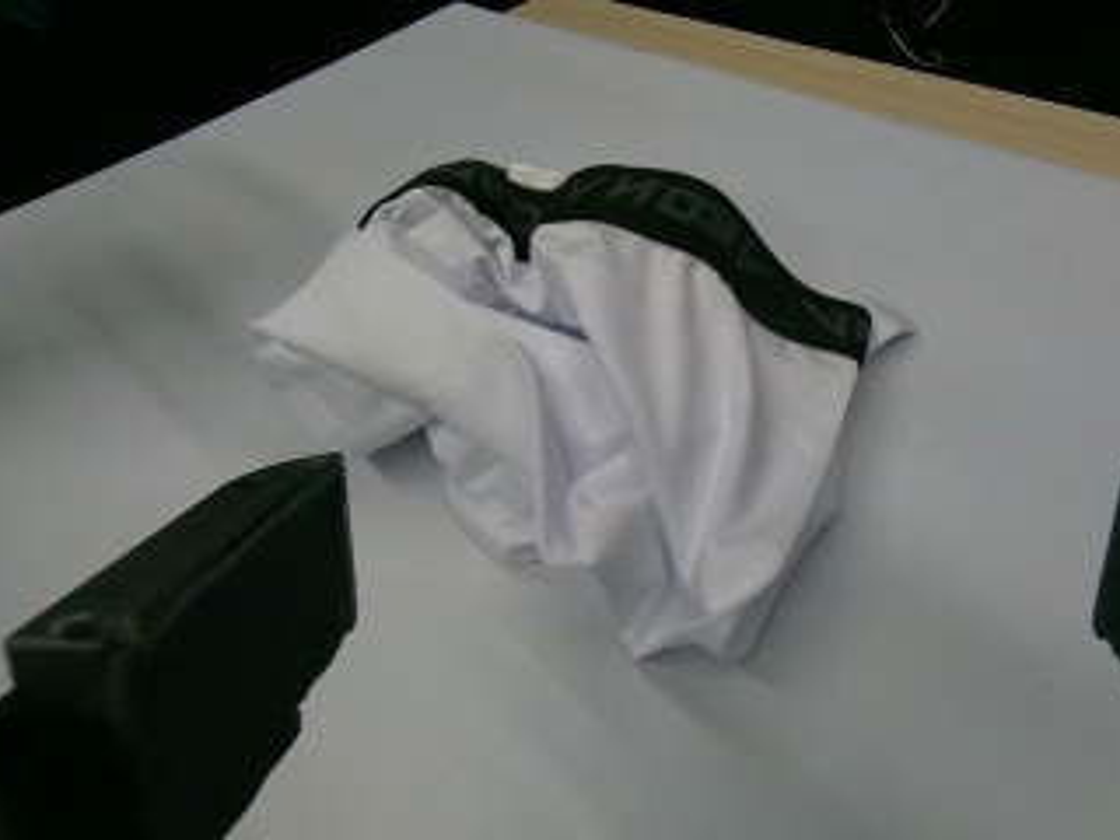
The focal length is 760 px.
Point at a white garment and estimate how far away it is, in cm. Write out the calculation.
Location: (547, 316)
Endpoints: (372, 213), (820, 524)
Size in pixels = √((820 − 372)² + (524 − 213)²) = 545 px
Physical size ≈ 18.8 cm
Distance = focal length × physical size ÷ size in pixels = 760 × 18.8 ÷ 545 = 26.2 cm
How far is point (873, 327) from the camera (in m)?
0.288
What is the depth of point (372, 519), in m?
0.273
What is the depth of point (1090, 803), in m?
0.183
